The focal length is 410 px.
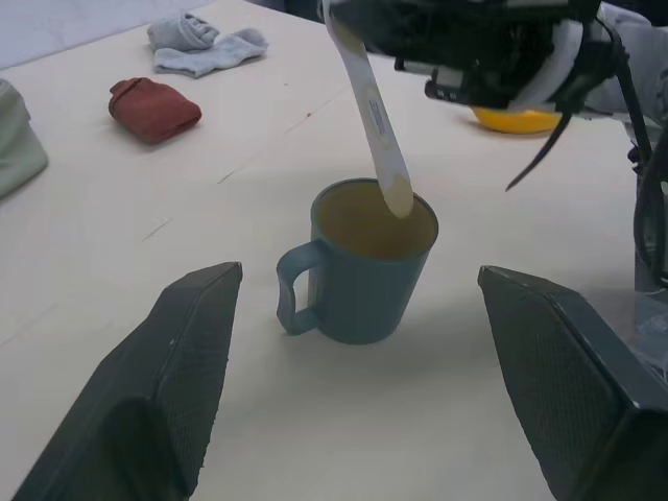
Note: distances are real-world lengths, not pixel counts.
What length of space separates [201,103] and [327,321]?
37.3cm

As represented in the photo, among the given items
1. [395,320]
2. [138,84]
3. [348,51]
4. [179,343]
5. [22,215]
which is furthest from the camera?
[138,84]

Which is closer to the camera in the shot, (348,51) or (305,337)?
(348,51)

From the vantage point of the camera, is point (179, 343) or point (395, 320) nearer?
point (179, 343)

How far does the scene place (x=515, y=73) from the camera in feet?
0.687

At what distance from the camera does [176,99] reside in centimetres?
46.6

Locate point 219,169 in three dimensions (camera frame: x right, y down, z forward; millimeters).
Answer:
(-118, -85, 427)

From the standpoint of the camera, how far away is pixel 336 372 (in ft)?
0.882

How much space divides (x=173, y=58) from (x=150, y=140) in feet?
0.748

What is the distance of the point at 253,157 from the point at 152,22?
14.87 inches

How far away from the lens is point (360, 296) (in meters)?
0.250

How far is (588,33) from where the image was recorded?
20.4cm

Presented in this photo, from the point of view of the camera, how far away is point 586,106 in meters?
0.257

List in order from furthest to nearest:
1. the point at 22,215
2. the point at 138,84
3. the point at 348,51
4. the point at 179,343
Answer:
the point at 138,84 → the point at 22,215 → the point at 348,51 → the point at 179,343

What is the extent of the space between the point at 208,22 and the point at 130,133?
363 mm

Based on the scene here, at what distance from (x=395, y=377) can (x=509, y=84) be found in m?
0.185

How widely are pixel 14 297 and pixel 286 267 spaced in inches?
8.83

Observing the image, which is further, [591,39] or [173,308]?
[591,39]

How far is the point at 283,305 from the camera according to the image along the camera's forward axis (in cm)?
27.1

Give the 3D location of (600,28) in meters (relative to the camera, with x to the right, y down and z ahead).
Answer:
(0.135, -0.114, 0.206)

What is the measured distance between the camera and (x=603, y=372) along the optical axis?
6.0 centimetres

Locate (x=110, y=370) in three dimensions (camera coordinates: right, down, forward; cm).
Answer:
(-3.4, 1.8, 6.1)

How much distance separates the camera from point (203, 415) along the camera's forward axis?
7.3cm
